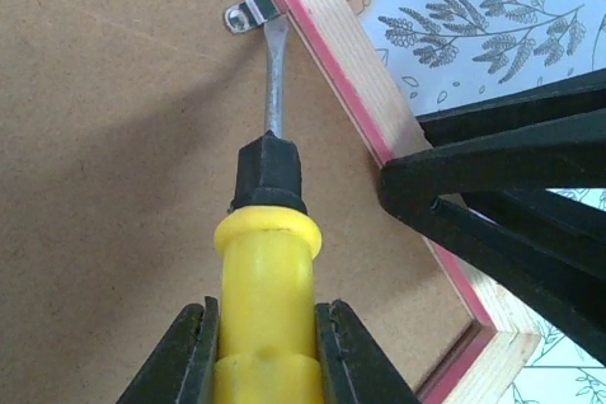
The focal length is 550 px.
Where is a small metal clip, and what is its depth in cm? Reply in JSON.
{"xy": [253, 12], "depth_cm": 15.6}
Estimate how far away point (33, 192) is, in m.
0.12
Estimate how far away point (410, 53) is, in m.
0.18
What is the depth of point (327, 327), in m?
0.08
